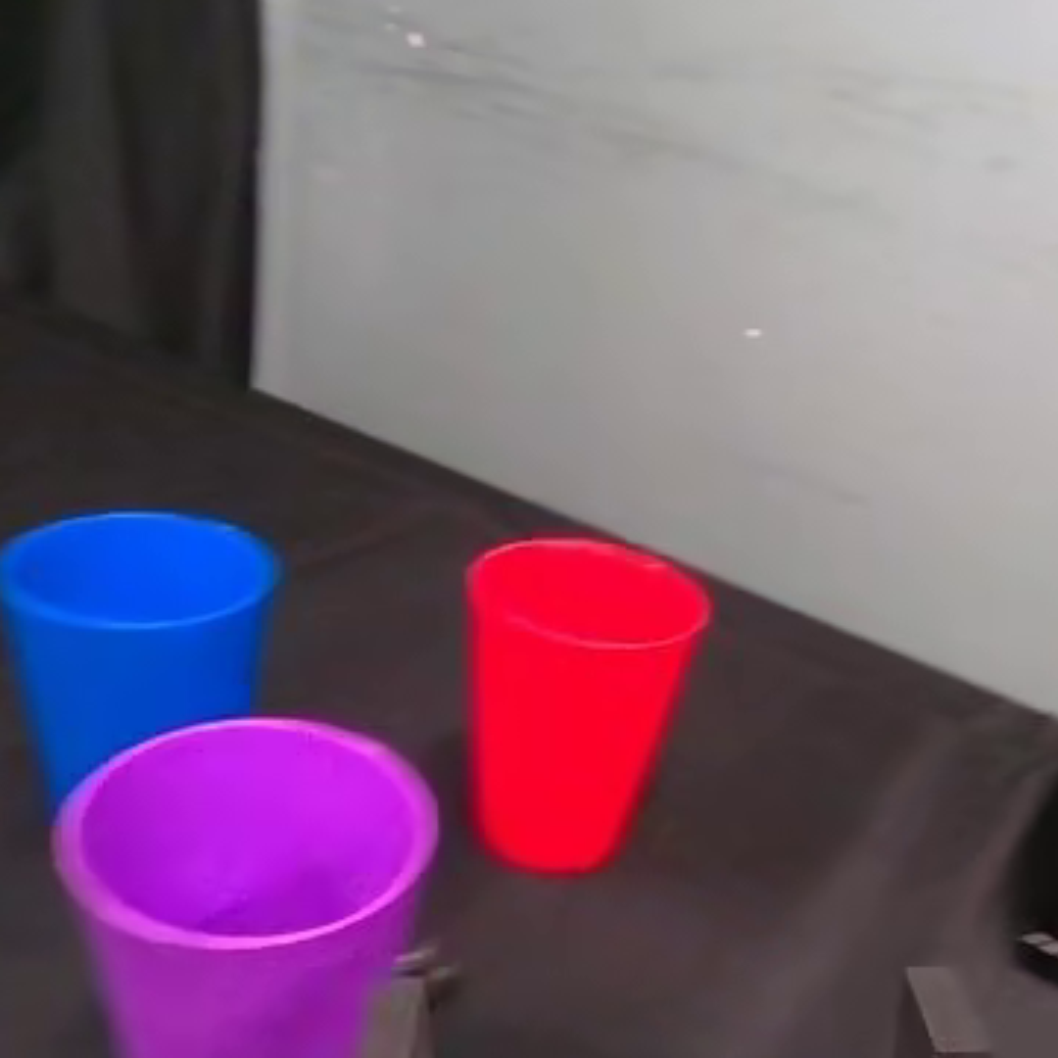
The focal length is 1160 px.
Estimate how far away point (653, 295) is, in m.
0.821
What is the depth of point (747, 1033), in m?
0.294
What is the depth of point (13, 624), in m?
0.271
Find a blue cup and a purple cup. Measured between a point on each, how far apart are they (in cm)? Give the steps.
Blue cup: at (189, 586), depth ~ 31.6 cm
Purple cup: at (242, 859), depth ~ 24.7 cm
Offset across the image ~ 7.2 cm
Depth offset = 31.6 - 24.7 = 6.9 cm
Total distance = sqrt(offset across the image**2 + depth offset**2) = sqrt(7.2**2 + 6.9**2) = 10.0 cm
